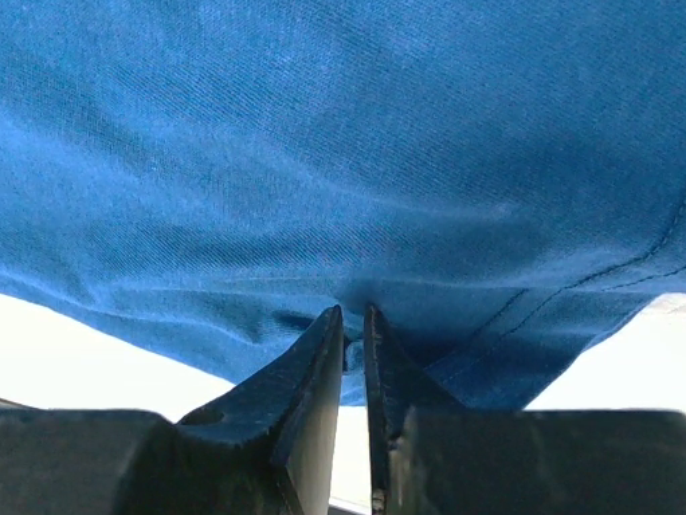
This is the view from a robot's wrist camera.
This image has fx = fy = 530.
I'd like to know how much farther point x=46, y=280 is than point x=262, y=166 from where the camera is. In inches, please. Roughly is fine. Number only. 2
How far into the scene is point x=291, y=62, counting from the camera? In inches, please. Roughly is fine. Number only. 4
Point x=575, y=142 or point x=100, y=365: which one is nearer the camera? point x=575, y=142
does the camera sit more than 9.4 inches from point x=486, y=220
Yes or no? No
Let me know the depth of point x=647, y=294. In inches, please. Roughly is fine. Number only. 5
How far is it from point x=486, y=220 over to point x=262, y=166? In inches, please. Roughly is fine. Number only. 2
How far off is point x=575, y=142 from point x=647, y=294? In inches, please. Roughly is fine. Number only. 2
